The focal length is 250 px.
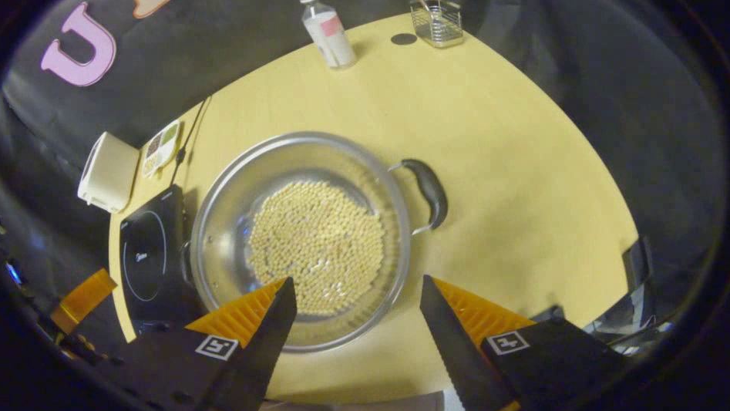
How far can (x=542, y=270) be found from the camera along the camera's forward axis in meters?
0.228

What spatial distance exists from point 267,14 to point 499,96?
19.94 inches

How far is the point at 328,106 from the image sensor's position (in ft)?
1.257

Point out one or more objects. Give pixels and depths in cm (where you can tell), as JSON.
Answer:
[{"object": "pot", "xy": [223, 225], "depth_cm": 30.6}, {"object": "cooktop", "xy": [148, 259]}]

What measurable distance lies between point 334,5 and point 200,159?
0.497 metres

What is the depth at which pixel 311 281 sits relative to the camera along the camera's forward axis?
0.287 m

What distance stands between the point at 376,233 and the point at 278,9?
551mm

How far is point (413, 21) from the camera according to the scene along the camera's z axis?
0.358 metres

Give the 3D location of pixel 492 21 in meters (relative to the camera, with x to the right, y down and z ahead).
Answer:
(0.419, -0.642, 0.491)

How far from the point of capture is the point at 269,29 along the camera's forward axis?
39.1 centimetres

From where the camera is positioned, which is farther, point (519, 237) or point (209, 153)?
point (209, 153)

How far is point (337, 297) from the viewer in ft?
0.895

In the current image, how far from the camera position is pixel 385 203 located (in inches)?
9.64

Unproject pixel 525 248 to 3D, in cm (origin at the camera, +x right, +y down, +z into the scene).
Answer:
(18.8, 6.2, 24.3)

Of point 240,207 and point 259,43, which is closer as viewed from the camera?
point 240,207

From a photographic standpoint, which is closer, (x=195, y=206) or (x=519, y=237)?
(x=519, y=237)

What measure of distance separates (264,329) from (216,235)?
0.263 metres

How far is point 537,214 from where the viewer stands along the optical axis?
0.250 metres
